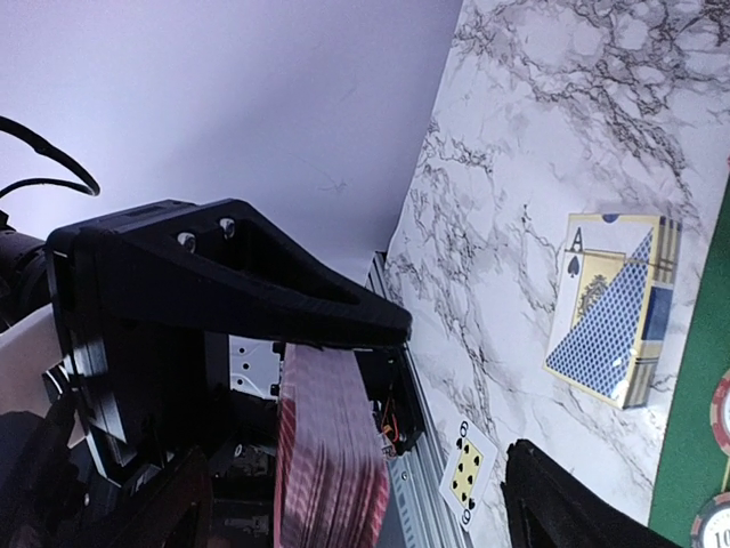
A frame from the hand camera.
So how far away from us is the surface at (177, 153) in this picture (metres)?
roughly 0.495 m
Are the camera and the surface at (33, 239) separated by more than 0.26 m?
no
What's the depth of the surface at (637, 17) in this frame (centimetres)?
roughly 15.6 cm
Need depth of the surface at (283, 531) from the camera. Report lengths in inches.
roughly 2.7 in
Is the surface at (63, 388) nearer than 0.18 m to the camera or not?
yes
